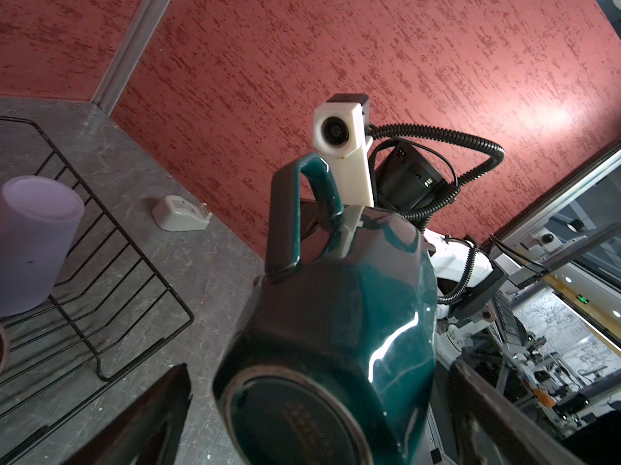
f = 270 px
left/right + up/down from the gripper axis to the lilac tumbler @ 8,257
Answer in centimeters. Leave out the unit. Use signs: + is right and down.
(-29.5, 5.3)
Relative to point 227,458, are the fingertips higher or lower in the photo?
higher
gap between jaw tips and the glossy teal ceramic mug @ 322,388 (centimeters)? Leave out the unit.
2.8
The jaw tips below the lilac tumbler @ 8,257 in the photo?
yes
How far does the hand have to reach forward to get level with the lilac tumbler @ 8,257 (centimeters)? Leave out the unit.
15.3
